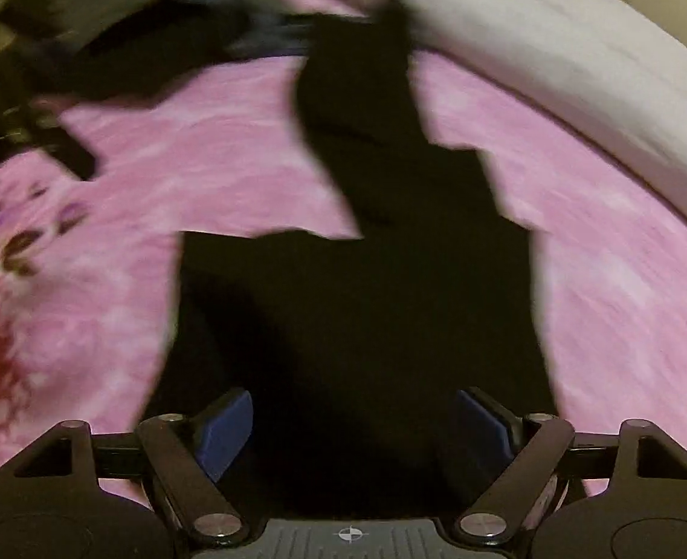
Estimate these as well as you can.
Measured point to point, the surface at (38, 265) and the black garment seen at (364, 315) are 30.9cm apart.
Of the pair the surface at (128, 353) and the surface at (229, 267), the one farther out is the surface at (229, 267).
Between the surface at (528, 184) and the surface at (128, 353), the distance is 46.7cm.
